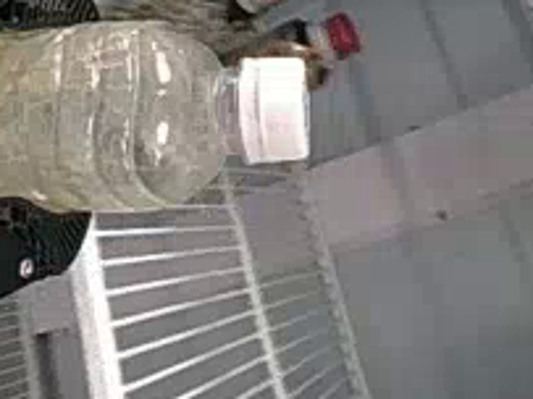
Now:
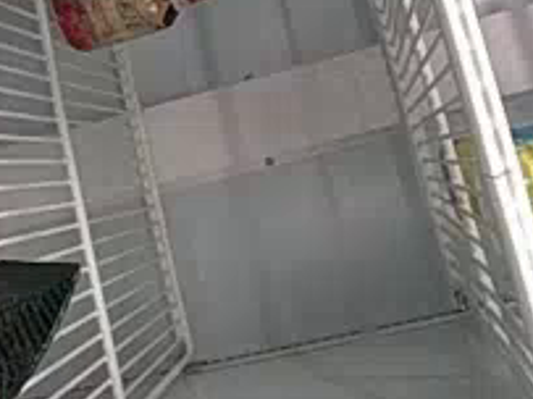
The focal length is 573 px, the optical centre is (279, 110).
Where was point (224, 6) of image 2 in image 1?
[379, 58]
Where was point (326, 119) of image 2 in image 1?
[501, 165]
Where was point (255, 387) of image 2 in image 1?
out of view
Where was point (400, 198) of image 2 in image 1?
out of view
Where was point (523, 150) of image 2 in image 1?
out of view
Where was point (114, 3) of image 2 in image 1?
hidden
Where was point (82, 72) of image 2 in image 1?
hidden
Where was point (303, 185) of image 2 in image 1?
[483, 239]
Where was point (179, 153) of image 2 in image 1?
[347, 212]
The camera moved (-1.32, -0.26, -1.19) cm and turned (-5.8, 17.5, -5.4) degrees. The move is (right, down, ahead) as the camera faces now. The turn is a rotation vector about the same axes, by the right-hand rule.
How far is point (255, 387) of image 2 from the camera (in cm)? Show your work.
Same point in image 1: out of view, so can't triangulate
Depth by eye ≈ 48.0 cm
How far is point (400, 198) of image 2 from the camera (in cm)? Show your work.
Same point in image 1: out of view, so can't triangulate
Depth by eye ≈ 59.2 cm
